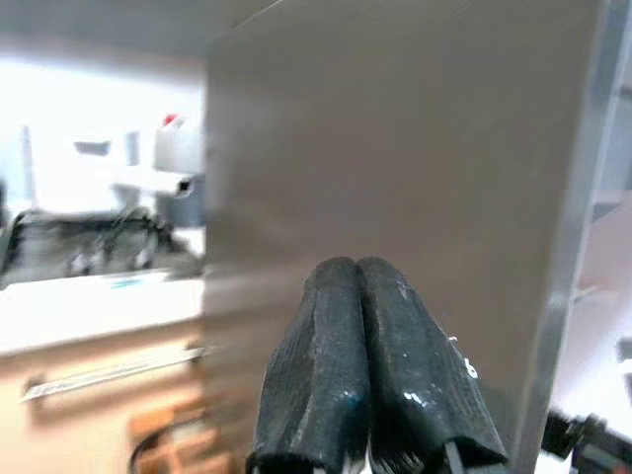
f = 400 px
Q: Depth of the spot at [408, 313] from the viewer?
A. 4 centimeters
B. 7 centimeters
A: B. 7 centimeters
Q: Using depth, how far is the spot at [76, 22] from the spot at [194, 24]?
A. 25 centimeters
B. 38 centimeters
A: A. 25 centimeters
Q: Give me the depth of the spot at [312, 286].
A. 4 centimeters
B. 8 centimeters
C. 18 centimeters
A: B. 8 centimeters
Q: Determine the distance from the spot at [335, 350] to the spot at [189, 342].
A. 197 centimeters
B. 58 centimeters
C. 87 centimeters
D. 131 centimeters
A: B. 58 centimeters
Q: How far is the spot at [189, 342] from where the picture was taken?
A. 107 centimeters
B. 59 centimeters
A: B. 59 centimeters
